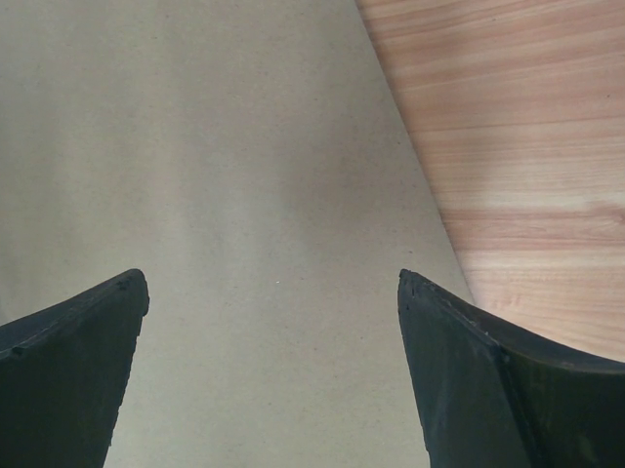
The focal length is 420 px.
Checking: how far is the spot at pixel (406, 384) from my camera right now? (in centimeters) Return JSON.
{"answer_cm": 22.7}

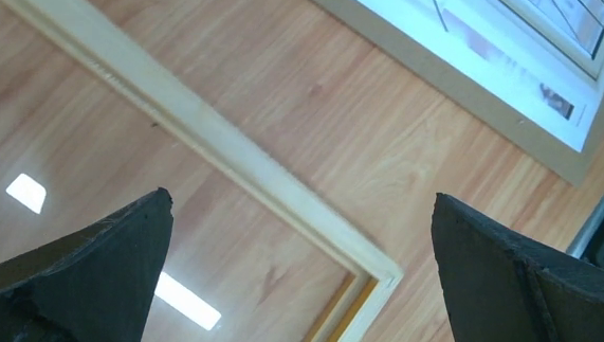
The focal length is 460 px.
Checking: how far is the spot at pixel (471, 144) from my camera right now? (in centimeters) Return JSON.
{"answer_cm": 31.1}

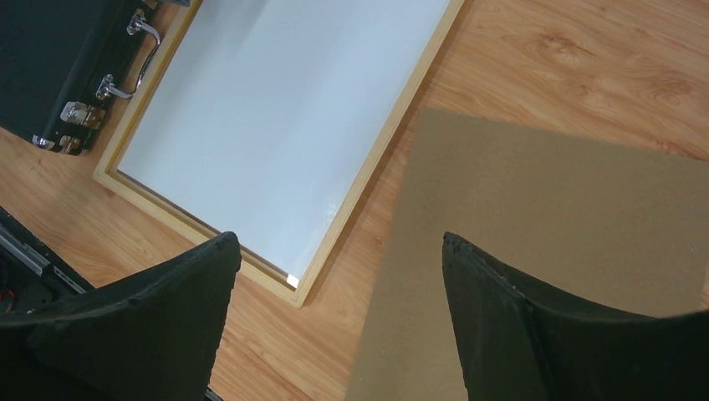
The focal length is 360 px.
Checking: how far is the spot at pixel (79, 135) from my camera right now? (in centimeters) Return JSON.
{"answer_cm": 47.1}

